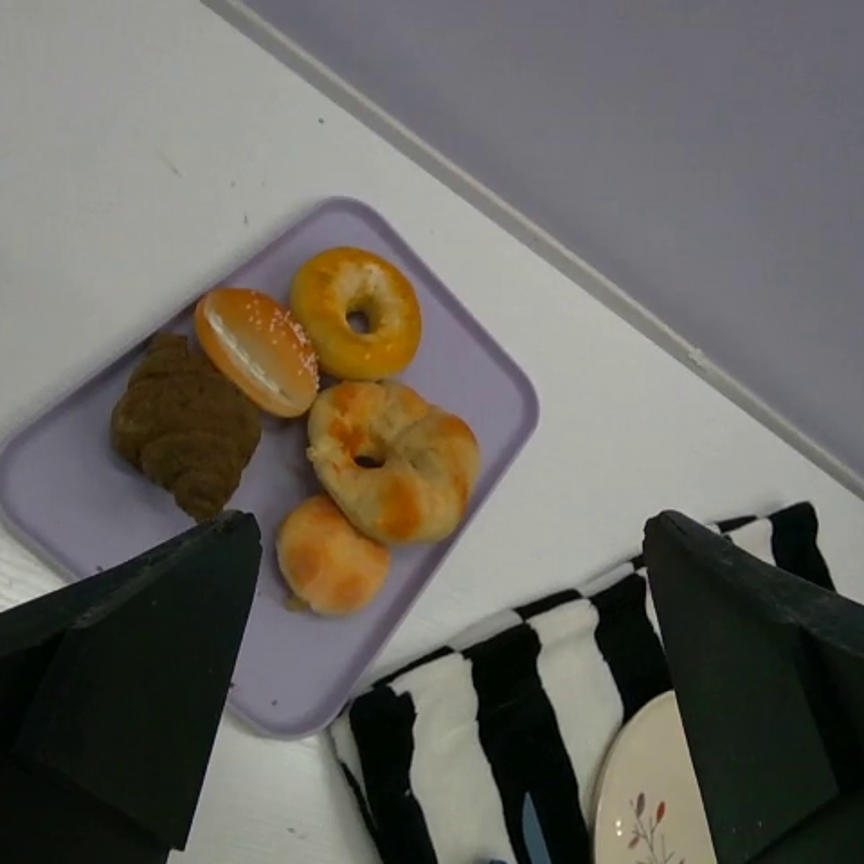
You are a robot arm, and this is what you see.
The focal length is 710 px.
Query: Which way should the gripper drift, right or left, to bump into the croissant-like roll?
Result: left
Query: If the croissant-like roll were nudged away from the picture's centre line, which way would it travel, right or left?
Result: left
